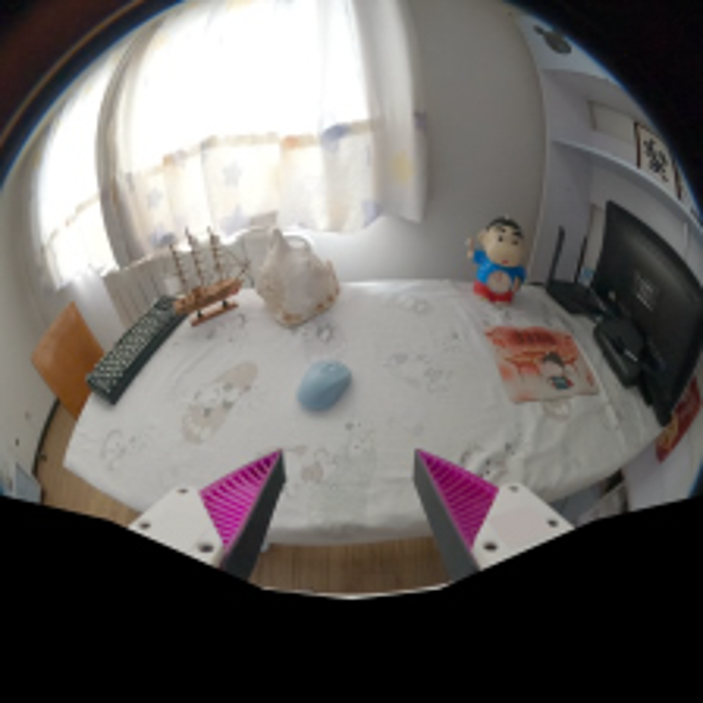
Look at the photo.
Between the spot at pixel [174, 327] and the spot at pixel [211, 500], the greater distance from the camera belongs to the spot at pixel [174, 327].
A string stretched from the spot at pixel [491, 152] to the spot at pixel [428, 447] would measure 88.0 cm.
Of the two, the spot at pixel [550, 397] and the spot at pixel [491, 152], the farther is the spot at pixel [491, 152].
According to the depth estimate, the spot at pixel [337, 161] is 57.8 cm from the camera.
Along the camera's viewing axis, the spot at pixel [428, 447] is 36.7 cm out.
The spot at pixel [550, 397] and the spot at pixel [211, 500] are 53.7 cm apart.
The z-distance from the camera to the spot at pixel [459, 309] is 61.3 cm.
